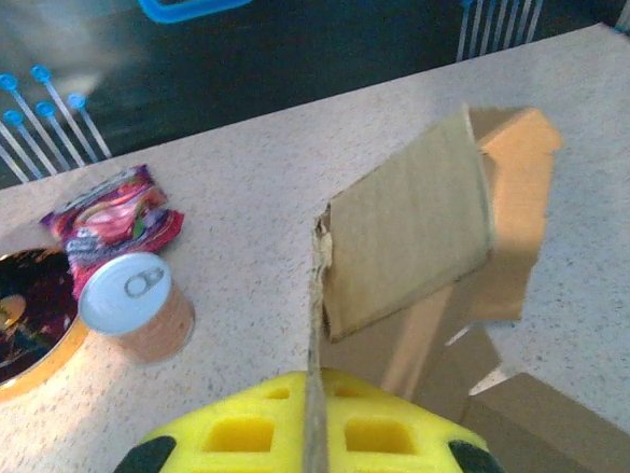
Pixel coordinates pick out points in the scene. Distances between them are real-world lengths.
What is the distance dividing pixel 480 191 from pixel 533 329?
32.1 centimetres

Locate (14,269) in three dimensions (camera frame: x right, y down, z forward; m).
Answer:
(-0.302, 0.034, 0.409)

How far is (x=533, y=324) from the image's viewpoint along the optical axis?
1.124 feet

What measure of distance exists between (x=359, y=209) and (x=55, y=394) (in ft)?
1.205

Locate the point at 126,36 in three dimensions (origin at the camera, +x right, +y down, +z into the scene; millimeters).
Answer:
(-206, -218, 450)

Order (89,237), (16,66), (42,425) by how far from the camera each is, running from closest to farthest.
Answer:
(42,425) → (89,237) → (16,66)

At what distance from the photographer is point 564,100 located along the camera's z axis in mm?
523

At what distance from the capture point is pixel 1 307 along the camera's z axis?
37.7 centimetres

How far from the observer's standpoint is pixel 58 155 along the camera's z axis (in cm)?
52.1

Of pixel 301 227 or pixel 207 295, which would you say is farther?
pixel 301 227

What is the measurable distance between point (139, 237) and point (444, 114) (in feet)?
1.270

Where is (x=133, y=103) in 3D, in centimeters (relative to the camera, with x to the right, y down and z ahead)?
(-22.2, -16.2, 50.5)

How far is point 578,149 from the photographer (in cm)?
46.7

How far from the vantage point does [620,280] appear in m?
0.360

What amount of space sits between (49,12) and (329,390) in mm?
501

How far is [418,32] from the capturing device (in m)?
0.554

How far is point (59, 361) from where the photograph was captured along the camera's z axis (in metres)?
0.355

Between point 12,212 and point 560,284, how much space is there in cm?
60.0

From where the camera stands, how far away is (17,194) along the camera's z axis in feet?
1.700

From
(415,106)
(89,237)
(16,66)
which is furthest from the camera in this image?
(415,106)

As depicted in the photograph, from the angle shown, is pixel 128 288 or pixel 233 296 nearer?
pixel 128 288

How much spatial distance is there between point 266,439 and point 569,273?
0.378 metres

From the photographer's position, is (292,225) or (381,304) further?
(292,225)
